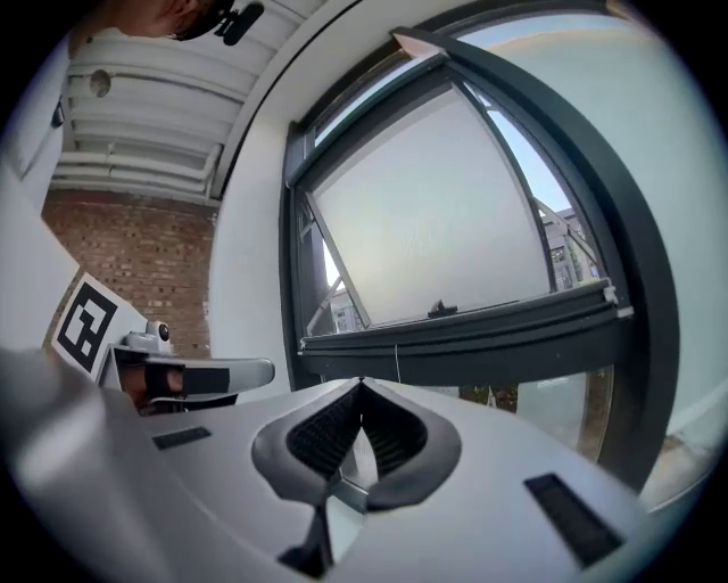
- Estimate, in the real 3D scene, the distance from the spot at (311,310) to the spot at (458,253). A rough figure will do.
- Just about 58 centimetres.
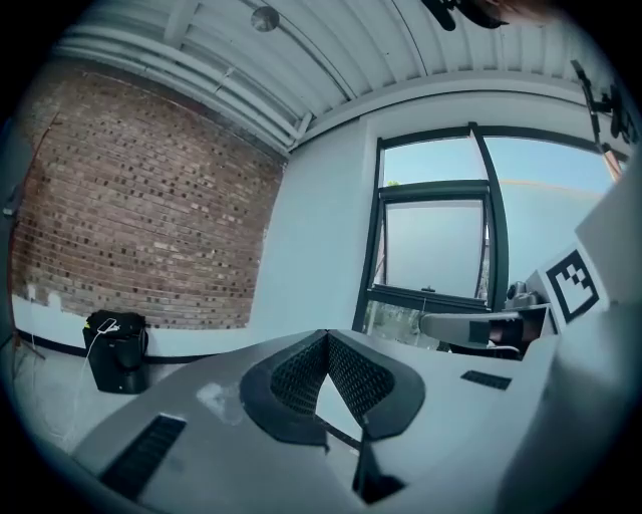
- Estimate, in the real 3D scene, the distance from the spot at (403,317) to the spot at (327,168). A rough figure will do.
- Just about 139 centimetres.
